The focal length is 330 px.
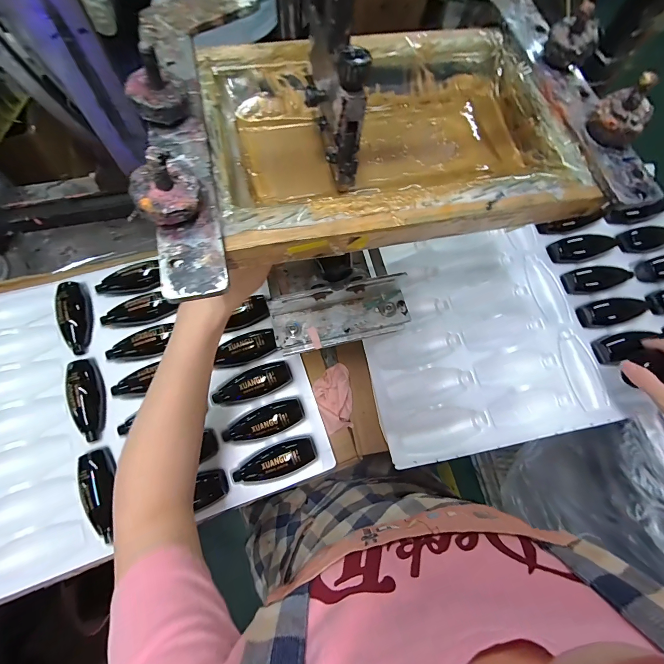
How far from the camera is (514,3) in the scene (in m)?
0.260

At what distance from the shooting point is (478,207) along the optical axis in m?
0.199

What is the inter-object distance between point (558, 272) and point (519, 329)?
0.114 metres

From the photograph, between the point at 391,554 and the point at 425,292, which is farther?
the point at 425,292

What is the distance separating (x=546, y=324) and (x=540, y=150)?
29.2cm

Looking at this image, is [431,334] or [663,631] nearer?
[663,631]

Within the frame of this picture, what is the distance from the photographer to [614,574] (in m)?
0.219

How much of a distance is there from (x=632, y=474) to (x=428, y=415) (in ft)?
1.715

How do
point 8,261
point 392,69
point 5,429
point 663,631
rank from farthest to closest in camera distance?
point 8,261 > point 5,429 > point 392,69 > point 663,631

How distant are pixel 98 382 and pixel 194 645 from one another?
0.350 m

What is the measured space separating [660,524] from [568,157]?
2.380 feet

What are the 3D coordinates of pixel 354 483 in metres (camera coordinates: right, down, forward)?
(0.035, 0.234, 0.514)

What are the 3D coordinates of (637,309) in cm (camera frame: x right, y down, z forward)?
(43.7, -3.2, 47.7)

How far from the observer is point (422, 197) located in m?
0.199

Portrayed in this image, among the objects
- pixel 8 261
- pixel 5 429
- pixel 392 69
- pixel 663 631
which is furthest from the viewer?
pixel 8 261

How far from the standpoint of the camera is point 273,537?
528 mm

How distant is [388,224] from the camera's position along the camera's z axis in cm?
19.3

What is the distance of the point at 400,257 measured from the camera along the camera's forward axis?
47.7 centimetres

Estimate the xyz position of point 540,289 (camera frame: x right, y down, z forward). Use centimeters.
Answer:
(29.5, -6.1, 47.2)

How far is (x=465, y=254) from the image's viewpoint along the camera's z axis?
481mm

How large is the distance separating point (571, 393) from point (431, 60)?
406 millimetres

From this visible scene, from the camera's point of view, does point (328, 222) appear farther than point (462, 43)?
No

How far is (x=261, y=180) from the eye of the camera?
223 mm
